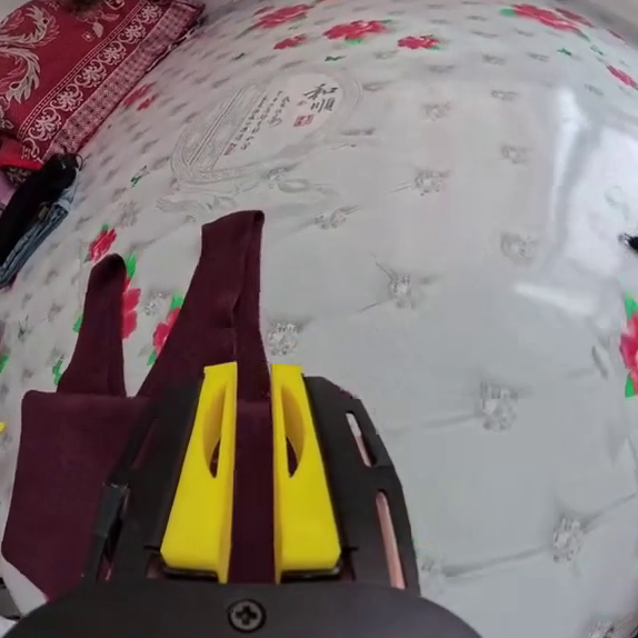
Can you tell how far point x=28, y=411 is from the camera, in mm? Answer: 314 millimeters.
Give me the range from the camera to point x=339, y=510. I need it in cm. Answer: 6.4 centimeters.
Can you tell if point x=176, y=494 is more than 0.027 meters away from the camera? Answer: Yes.
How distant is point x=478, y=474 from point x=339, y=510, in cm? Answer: 18.9 centimeters.
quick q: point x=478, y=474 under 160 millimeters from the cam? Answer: No.
